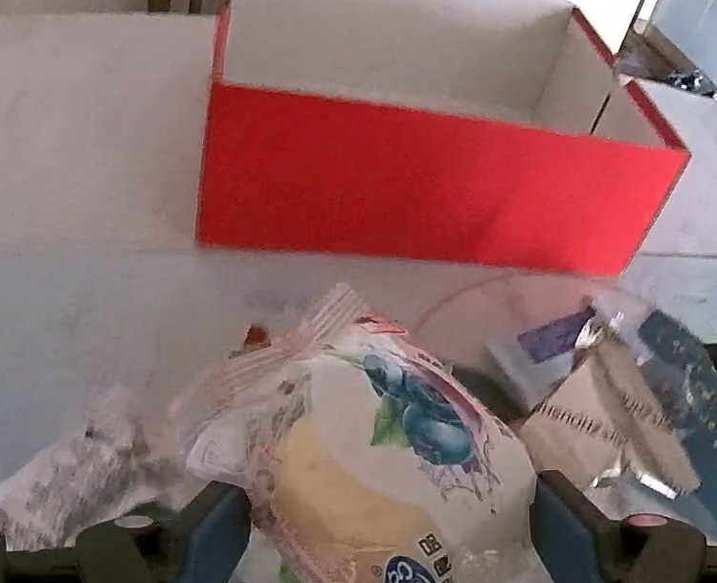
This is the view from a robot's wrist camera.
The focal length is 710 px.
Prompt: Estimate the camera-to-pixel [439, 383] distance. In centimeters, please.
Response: Around 15.0 centimeters.

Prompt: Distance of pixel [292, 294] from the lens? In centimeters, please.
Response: Around 39.2 centimeters.

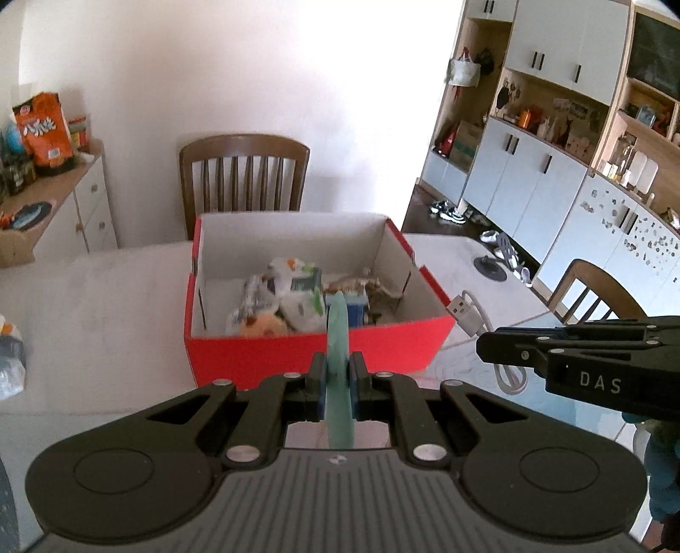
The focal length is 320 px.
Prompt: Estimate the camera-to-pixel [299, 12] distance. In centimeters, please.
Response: Around 74.8 centimeters.

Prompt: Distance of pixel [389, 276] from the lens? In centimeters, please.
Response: Around 47.1 centimeters.

